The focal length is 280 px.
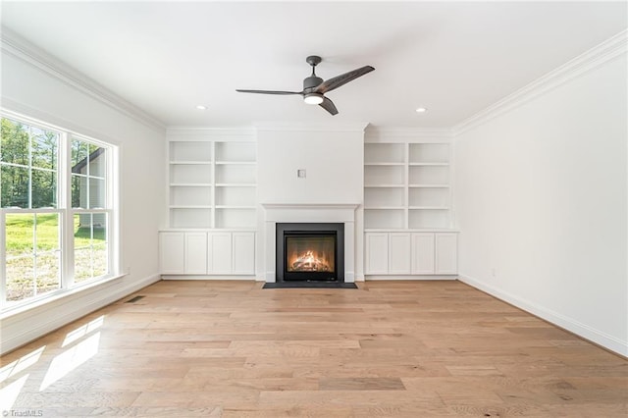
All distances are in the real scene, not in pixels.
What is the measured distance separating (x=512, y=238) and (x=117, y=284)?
16.4 ft

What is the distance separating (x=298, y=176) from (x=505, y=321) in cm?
326

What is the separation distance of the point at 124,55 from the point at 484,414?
377 cm

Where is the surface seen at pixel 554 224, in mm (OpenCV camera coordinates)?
(2450, 155, 2883)

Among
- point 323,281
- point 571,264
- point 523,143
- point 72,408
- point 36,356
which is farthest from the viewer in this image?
point 323,281

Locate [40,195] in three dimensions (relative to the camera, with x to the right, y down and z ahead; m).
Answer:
(-2.56, -0.12, 2.66)

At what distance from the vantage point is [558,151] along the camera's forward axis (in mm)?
2844

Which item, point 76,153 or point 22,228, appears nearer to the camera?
point 22,228

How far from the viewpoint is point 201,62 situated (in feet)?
8.50

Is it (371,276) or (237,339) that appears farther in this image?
(371,276)

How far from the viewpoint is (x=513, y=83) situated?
10.0 ft

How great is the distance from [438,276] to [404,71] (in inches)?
135

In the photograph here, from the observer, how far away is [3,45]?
220cm

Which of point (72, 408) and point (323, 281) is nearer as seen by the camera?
point (72, 408)

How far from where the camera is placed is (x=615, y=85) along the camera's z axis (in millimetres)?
2336

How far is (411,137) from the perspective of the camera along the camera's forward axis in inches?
193

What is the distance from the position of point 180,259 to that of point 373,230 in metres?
3.24

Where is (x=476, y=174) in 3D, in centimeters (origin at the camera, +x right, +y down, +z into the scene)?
(245, -52, 427)

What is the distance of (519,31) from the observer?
2.13 metres

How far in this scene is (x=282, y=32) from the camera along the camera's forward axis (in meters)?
2.13

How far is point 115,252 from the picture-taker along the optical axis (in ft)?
12.0

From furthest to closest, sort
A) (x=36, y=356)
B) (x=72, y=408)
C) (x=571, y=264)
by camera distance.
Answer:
(x=571, y=264) > (x=36, y=356) > (x=72, y=408)

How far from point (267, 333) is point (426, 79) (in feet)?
9.83
